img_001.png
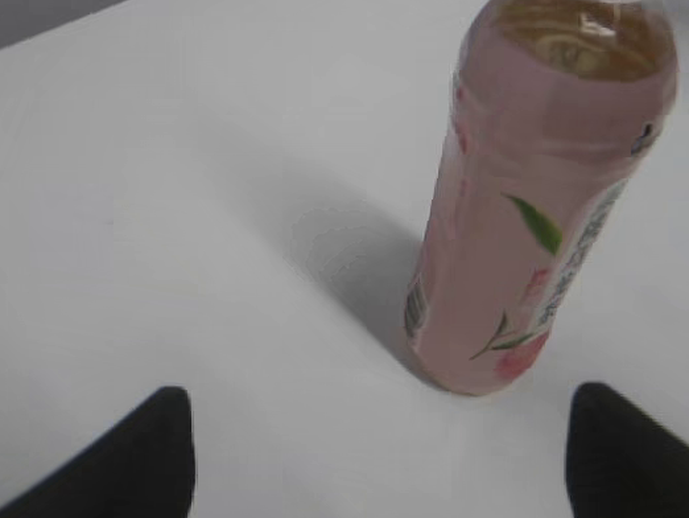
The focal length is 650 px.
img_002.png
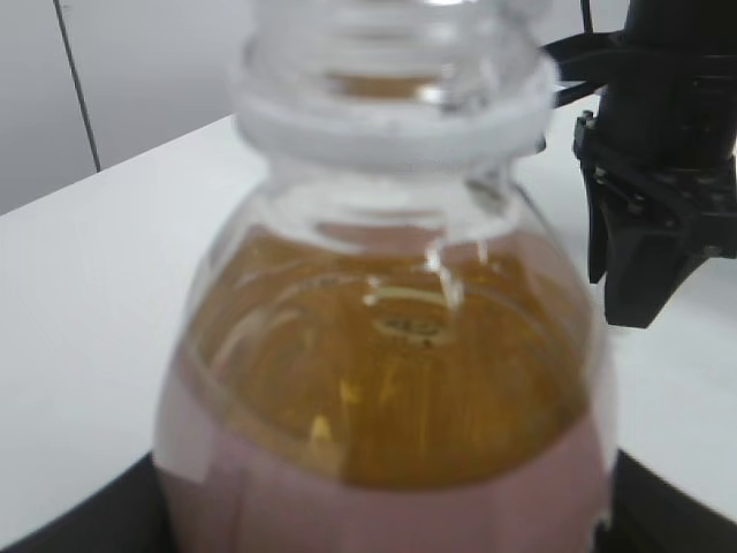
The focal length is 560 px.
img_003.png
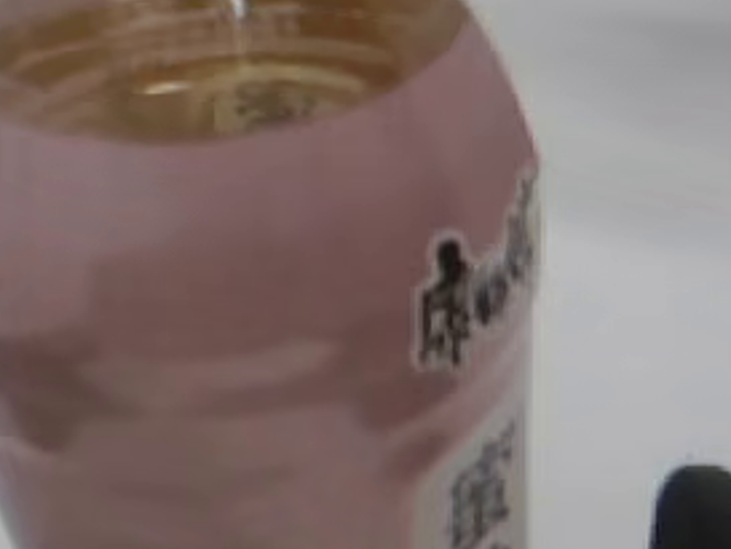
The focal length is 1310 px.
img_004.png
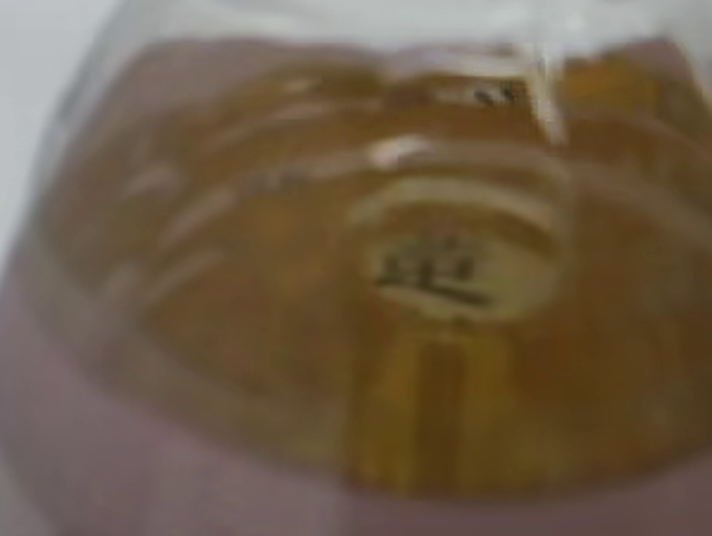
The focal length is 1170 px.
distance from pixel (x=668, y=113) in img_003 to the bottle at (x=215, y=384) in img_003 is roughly 0.361 m
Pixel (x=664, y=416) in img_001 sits 0.292 m from the camera.
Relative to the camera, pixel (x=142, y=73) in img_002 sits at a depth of 0.499 m.
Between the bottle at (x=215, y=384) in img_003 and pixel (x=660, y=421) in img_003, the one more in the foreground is the bottle at (x=215, y=384) in img_003.
